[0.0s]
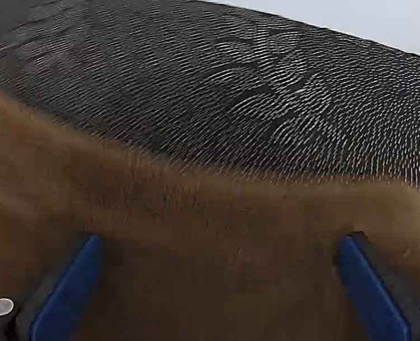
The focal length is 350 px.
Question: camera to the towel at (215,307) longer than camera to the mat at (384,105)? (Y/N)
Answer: N

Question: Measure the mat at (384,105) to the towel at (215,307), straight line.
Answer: The 3D distance between the mat at (384,105) and the towel at (215,307) comes to 113 millimeters.

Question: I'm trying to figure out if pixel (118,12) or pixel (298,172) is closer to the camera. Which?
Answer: In the comparison between pixel (118,12) and pixel (298,172), the closer to the camera is pixel (298,172).

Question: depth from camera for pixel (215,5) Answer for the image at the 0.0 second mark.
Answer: Pixel (215,5) lies at roughly 179 millimeters from the camera.

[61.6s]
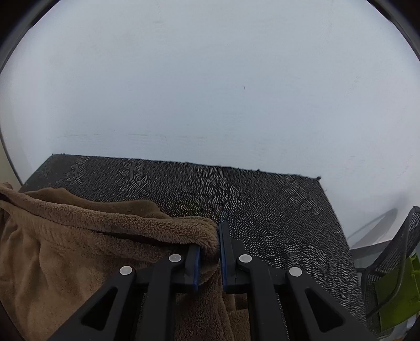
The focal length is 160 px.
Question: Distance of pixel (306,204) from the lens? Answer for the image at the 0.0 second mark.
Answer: Relative to the camera, pixel (306,204) sits at a depth of 119 millimeters.

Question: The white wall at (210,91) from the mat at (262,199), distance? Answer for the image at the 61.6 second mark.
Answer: The distance separating the white wall at (210,91) and the mat at (262,199) is roughly 199 millimeters.

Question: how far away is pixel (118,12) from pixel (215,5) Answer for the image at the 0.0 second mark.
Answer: As the crow flies, pixel (215,5) to pixel (118,12) is 55 millimeters.

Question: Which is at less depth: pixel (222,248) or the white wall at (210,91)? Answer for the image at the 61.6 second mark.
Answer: In the comparison between pixel (222,248) and the white wall at (210,91), the closer to the camera is pixel (222,248).

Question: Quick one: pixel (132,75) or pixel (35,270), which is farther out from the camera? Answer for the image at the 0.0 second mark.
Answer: Of pixel (35,270) and pixel (132,75), the more remote from the camera is pixel (132,75).

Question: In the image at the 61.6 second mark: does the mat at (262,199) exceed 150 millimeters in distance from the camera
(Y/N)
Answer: Y

